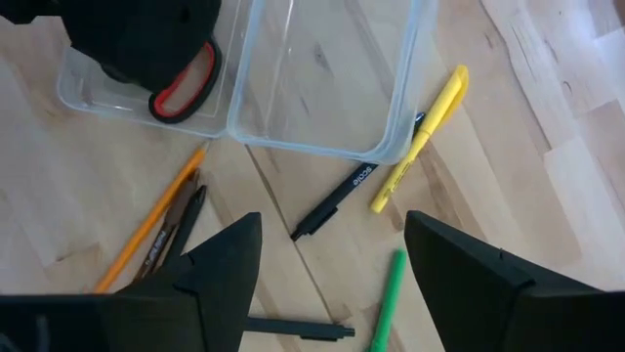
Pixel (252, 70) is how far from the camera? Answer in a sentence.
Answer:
Relative to the camera, pixel (252, 70) sits at a depth of 0.250 m.
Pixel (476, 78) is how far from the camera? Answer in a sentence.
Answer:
Relative to the camera, pixel (476, 78) sits at a depth of 0.265 m.
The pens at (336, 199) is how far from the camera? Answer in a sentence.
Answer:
Relative to the camera, the pens at (336, 199) sits at a depth of 0.251 m.
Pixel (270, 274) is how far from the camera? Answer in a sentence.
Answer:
Relative to the camera, pixel (270, 274) sits at a depth of 0.252 m.
